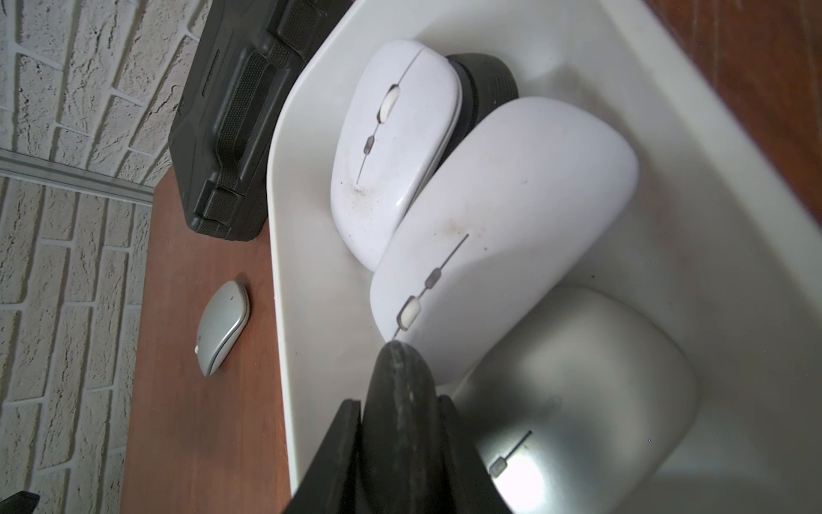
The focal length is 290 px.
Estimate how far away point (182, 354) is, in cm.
39.3
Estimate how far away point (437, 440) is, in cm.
7.3
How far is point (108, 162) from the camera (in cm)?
61.9
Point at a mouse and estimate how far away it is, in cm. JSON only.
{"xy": [535, 183], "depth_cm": 8.9}
